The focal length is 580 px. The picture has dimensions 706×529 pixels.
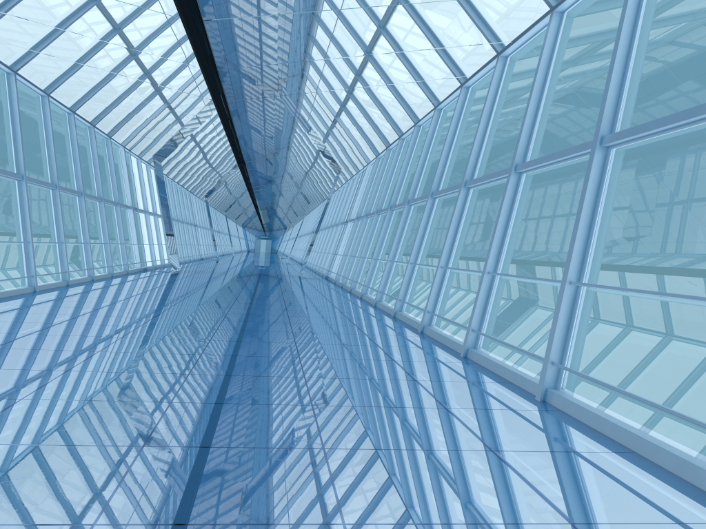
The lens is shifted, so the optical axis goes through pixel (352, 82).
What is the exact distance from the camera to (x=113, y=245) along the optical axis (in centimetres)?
3183

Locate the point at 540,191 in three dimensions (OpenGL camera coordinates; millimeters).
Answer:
(10231, -5966, -31904)

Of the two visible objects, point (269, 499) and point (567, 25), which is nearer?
point (269, 499)

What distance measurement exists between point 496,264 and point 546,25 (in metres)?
3.59

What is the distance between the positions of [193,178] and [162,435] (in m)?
26.2

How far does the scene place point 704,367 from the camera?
120ft

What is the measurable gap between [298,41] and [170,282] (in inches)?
449

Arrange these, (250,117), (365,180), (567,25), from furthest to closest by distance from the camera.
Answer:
(567,25) > (365,180) > (250,117)

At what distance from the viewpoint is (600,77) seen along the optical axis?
132 ft

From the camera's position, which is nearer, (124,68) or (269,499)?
(269,499)

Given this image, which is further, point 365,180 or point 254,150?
point 365,180

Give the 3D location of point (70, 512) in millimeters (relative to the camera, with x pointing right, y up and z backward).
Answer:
(-1176, -1790, -2431)

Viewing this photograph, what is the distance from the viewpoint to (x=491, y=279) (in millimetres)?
6985

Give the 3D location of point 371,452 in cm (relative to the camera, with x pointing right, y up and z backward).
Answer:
(11, -212, -334)

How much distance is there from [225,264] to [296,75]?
26951 mm

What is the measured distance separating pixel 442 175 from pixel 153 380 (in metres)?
7.40

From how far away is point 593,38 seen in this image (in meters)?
41.7

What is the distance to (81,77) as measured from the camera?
11420 millimetres

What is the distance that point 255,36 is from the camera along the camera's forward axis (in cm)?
746

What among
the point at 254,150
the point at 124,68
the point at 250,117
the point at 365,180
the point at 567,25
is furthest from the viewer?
the point at 567,25

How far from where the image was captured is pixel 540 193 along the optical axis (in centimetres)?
3186

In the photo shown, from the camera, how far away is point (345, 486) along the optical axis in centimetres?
285

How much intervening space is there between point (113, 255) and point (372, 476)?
1269 inches
